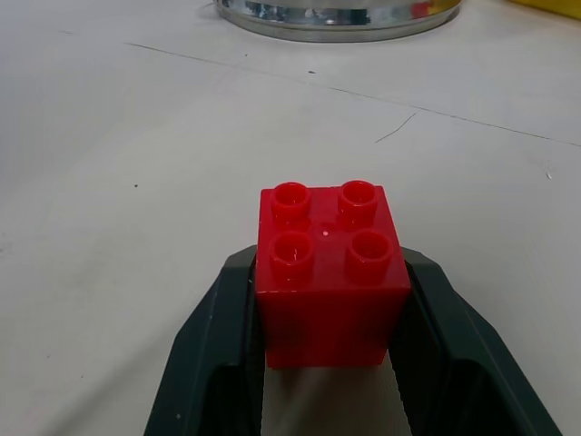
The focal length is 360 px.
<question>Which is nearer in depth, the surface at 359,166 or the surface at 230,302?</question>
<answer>The surface at 230,302</answer>
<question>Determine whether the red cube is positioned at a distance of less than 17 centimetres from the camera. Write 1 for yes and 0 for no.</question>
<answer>1</answer>
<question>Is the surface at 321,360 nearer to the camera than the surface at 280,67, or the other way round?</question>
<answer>The surface at 321,360</answer>
